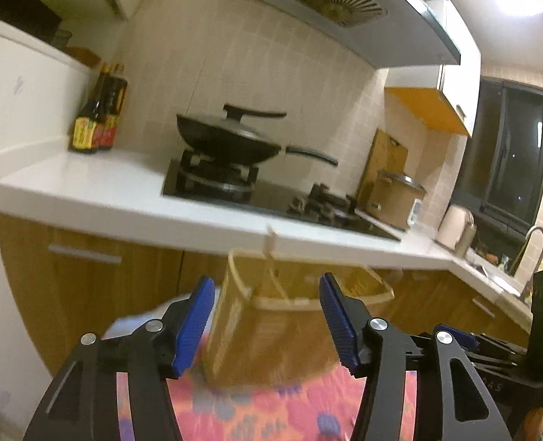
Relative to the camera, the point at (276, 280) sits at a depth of 23.6 cm.
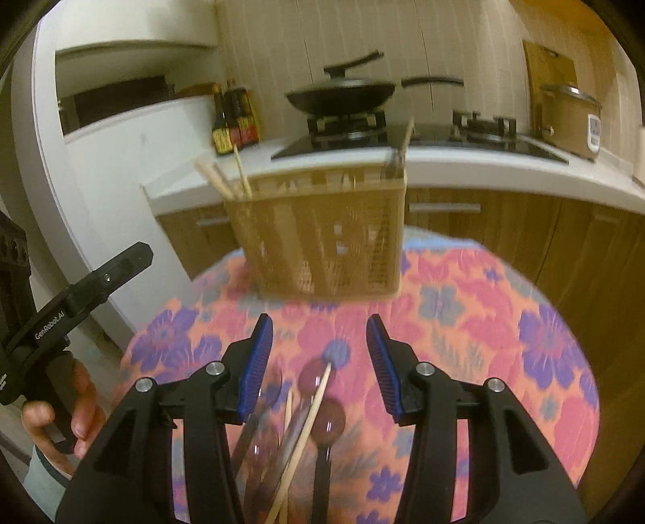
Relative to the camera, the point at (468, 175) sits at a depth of 35.7 cm.
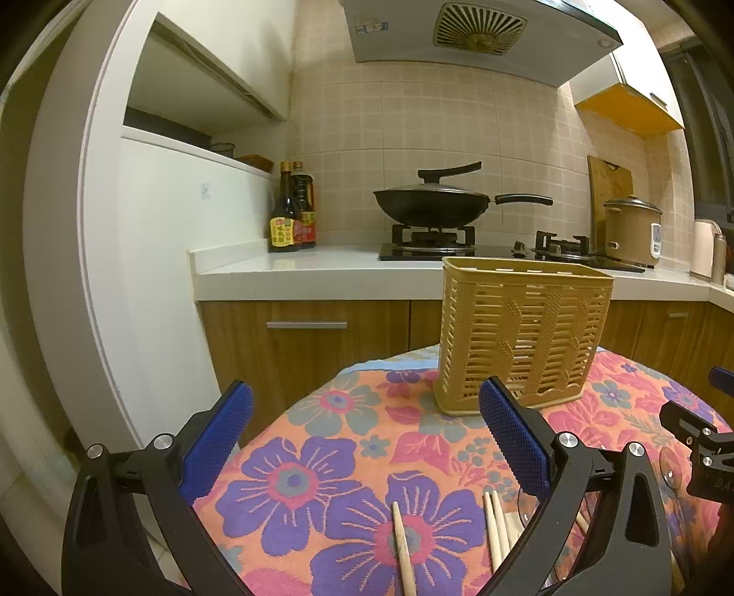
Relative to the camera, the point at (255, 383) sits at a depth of 52.5 cm.
